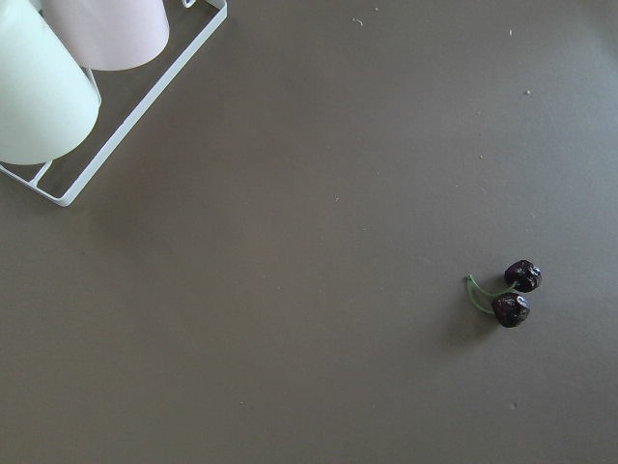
Check if the spot at (x=481, y=136) is closer to camera than the spot at (x=387, y=324).
Options: Yes | No
No
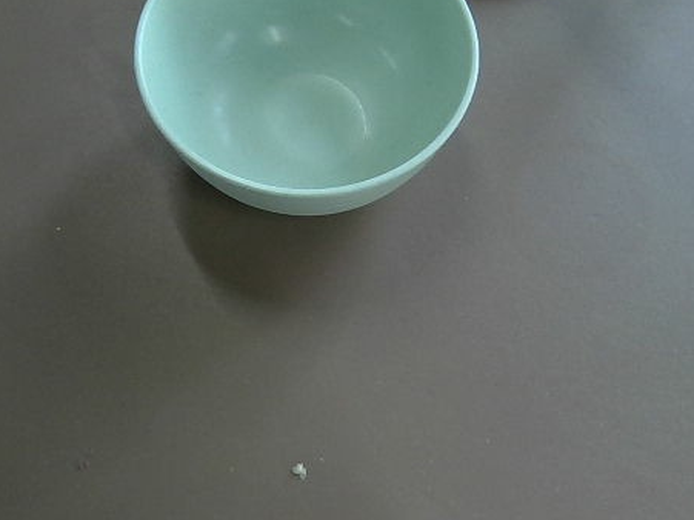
Check if the spot at (x=485, y=173) is closer to camera than the spot at (x=588, y=460).
Options: Yes | No
No
